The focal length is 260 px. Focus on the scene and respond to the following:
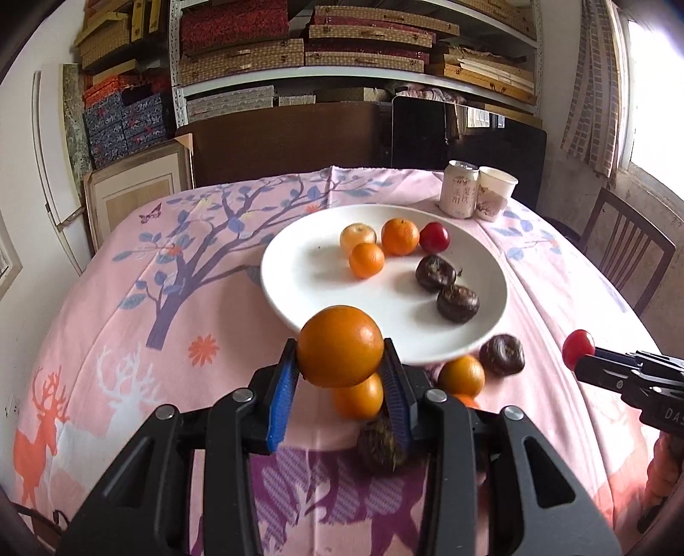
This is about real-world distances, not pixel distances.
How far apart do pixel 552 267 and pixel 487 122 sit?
1041 millimetres

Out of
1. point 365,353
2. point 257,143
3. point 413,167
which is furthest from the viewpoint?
point 413,167

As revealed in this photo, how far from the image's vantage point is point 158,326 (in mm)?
229

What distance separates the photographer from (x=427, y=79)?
0.892 meters

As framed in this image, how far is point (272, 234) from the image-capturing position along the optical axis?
364mm

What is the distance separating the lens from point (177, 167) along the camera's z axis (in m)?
0.880

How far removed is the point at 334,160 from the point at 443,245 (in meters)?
0.905

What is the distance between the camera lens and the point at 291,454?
150 millimetres

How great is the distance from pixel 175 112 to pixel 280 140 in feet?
1.687

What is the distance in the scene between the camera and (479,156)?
1031mm

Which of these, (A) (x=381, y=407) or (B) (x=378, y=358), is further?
(A) (x=381, y=407)

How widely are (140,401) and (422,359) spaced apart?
235 mm

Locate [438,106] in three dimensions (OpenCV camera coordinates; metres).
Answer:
(0.427, -0.745, 0.882)

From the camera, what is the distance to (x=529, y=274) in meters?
0.290

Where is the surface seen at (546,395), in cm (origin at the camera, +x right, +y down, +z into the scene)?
(18.9, 10.3, 16.5)

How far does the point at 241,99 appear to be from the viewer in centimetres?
87.0

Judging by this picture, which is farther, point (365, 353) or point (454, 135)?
point (454, 135)
